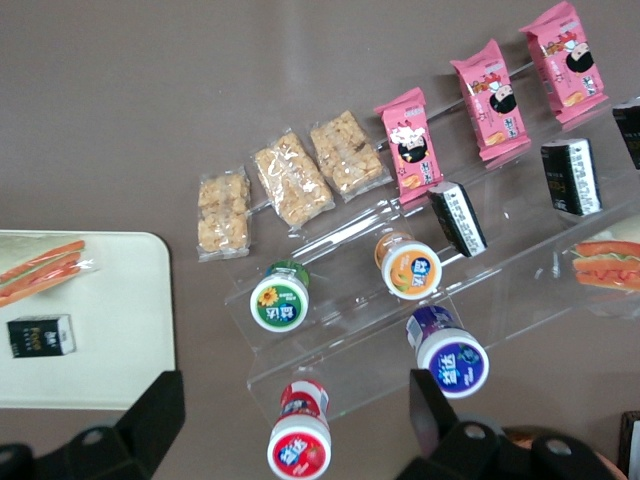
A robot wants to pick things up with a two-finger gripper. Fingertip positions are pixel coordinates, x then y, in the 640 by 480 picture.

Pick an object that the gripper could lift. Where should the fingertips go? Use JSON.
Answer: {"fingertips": [[447, 116], [516, 86]]}

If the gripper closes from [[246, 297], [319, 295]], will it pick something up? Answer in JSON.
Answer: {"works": true}

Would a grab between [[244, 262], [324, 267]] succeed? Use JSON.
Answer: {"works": false, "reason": "slips"}

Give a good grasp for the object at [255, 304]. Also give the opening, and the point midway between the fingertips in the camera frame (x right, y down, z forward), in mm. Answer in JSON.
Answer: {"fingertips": [[247, 282], [316, 308]], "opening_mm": 76, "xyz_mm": [-43, 56, 397]}

